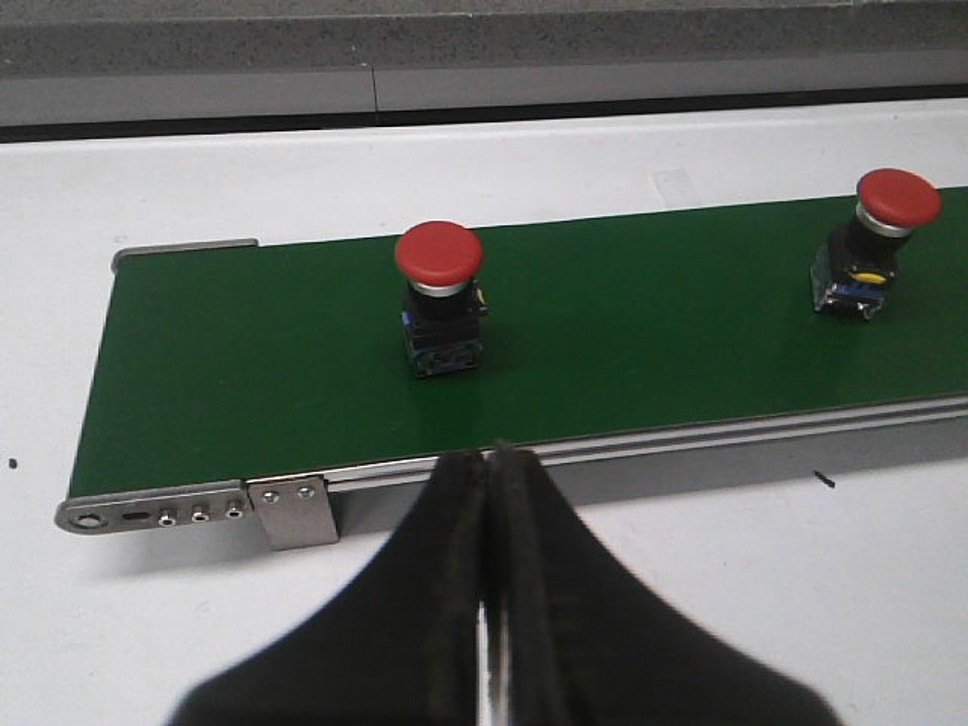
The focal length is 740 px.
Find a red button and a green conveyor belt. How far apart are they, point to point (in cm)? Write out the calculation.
Red button: at (439, 253), depth ≈ 31.6 cm
Green conveyor belt: at (253, 362), depth ≈ 36.9 cm
Offset in the image plane ≈ 10.7 cm
Depth offset = 36.9 - 31.6 = 5.3 cm
Total distance = sqrt(offset in the image plane^2 + depth offset^2) = sqrt(10.7^2 + 5.3^2) = 11.9 cm
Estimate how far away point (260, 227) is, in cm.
52.7
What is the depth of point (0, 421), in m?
0.420
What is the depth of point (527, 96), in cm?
60.9
